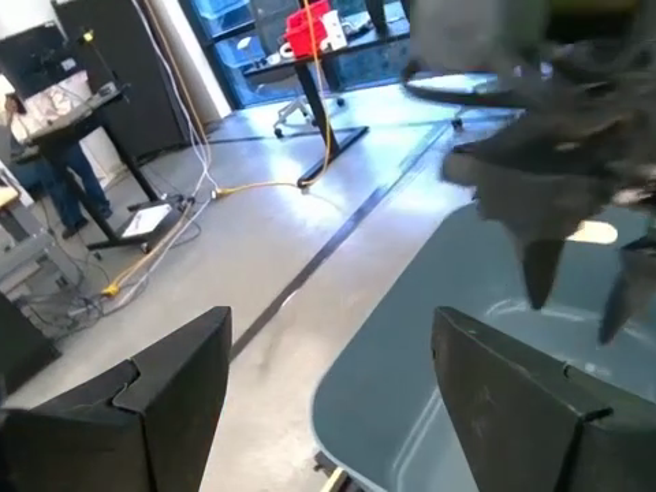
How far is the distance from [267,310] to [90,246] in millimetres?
2150

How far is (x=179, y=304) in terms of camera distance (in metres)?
2.476

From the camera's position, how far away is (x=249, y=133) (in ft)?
15.032

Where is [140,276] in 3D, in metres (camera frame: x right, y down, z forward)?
(-1.286, 0.211, 2.929)

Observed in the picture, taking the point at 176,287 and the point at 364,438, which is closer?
the point at 364,438

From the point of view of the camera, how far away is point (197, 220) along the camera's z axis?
3336mm

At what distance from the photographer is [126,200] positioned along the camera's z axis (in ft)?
13.015

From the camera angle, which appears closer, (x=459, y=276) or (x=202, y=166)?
(x=459, y=276)

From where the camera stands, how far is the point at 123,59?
4.166 metres

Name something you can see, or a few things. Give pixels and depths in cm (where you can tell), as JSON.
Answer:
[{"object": "person", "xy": [3, 94]}, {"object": "tub", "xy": [399, 369], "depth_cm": 36.9}]

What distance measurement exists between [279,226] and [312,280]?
2.272ft

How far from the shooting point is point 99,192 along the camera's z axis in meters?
3.482

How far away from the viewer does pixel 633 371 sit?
36.4cm

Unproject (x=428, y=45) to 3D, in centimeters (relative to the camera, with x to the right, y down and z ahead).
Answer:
(4.2, -8.4, 19.0)

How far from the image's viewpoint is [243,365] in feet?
6.169

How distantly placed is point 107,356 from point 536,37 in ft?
8.462

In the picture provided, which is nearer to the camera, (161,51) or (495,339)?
(495,339)

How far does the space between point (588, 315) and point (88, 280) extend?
3.368m
